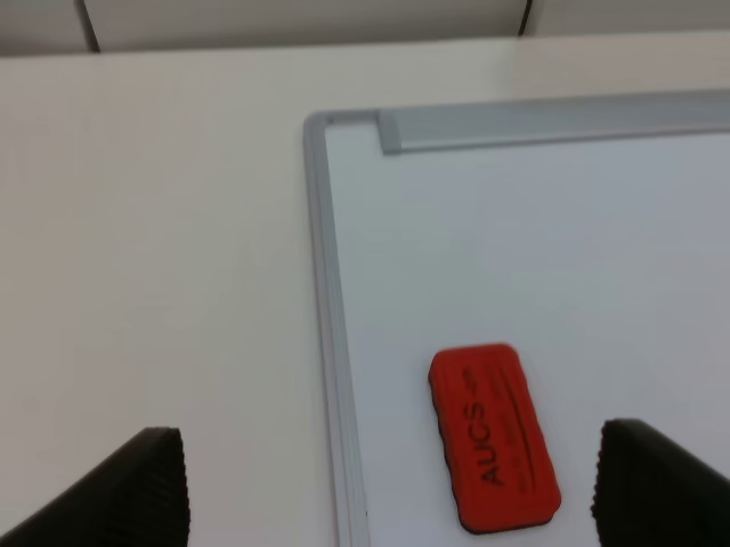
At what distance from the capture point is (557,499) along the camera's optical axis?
391mm

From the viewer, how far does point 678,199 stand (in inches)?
21.37

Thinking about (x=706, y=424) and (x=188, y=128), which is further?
(x=188, y=128)

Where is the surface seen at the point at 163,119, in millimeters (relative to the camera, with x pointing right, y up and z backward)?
(-162, 123, -566)

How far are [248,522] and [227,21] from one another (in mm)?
413

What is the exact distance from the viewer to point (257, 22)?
1.982 ft

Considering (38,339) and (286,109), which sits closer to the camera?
(38,339)

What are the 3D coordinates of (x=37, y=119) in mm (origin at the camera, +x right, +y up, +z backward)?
(-261, 121, -560)

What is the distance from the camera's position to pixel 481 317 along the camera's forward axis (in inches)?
18.95

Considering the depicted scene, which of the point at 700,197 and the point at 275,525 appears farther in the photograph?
the point at 700,197

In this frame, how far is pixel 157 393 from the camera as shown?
0.440 metres

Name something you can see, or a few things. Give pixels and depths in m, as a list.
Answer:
- eraser [493,438]: 0.412 m

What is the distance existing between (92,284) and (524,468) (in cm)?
30.8

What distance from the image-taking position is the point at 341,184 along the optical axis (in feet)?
1.766

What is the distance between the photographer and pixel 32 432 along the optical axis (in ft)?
1.384

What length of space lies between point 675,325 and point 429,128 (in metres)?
0.239

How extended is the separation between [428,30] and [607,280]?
0.285 meters

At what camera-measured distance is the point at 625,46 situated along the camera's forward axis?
634 millimetres
